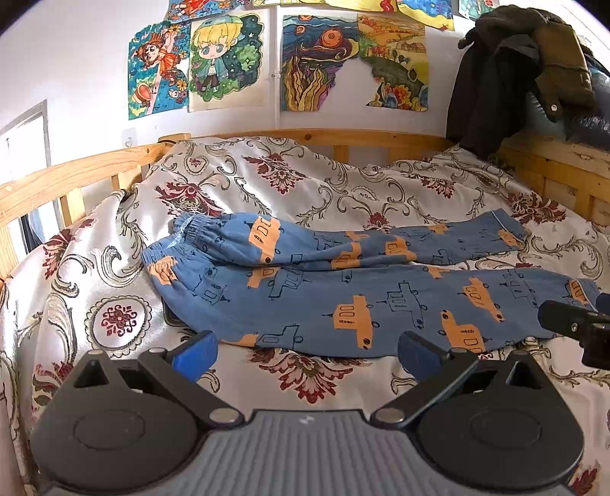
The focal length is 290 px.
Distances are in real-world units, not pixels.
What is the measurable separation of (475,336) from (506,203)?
47.0cm

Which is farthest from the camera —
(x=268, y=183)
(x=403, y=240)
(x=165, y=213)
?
(x=268, y=183)

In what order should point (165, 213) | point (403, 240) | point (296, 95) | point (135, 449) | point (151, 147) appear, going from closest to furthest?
point (135, 449), point (165, 213), point (403, 240), point (151, 147), point (296, 95)

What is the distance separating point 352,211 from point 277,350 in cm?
39.4

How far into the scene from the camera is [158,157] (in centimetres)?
70.0

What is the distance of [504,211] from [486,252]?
197mm

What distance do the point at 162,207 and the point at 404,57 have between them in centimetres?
93.5

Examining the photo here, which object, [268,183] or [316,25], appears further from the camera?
[316,25]

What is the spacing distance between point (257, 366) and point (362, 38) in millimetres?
1021

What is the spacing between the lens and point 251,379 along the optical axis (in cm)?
22.5

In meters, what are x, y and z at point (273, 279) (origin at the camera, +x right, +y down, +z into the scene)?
(-0.046, 0.019, 0.373)

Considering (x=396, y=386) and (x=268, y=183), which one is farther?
(x=268, y=183)

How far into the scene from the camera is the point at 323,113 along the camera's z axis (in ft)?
2.769

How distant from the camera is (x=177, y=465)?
4.2 centimetres

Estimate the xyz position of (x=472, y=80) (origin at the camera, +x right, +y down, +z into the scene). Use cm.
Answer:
(49.7, -55.5, 60.6)

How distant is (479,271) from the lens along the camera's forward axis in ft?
1.230

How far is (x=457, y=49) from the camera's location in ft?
2.396

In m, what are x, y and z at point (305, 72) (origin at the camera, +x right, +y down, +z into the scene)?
(-0.006, -0.634, 0.776)

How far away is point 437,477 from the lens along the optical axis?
39 mm

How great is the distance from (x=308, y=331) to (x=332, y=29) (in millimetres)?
964

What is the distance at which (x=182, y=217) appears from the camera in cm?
37.0

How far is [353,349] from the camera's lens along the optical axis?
264 mm

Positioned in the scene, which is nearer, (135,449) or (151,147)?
(135,449)
